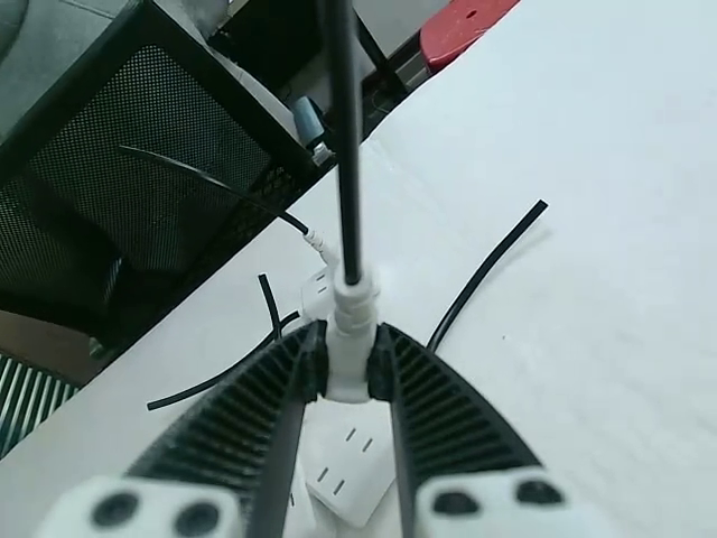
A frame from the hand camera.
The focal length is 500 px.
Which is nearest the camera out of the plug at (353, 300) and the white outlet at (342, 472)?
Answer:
the plug
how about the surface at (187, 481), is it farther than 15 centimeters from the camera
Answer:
no
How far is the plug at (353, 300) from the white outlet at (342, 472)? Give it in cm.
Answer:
14.5 centimeters
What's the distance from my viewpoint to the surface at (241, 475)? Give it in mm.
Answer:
85 millimeters
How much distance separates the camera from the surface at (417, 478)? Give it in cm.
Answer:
8.5 centimeters
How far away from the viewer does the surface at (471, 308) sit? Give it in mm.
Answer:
278 millimeters
